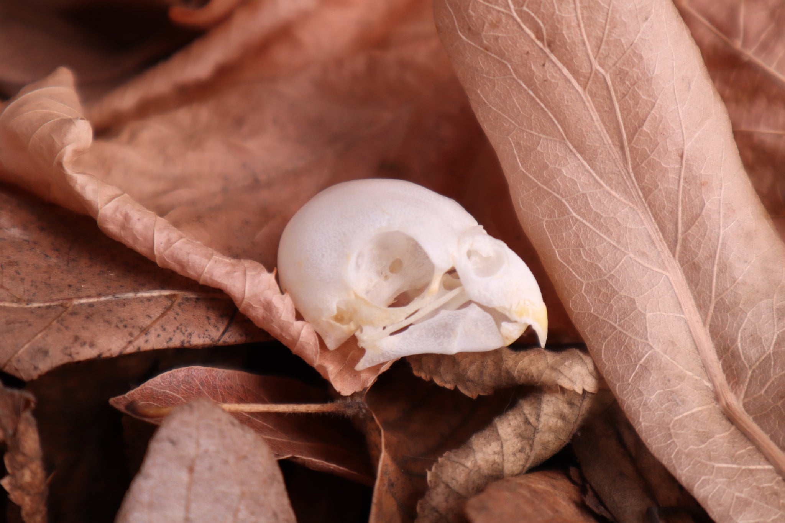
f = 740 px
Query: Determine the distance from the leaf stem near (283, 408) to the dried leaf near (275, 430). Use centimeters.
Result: 0.3
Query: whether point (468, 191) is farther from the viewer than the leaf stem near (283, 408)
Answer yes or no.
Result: Yes.
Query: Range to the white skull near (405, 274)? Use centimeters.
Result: 8.6
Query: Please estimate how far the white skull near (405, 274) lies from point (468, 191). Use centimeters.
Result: 2.7
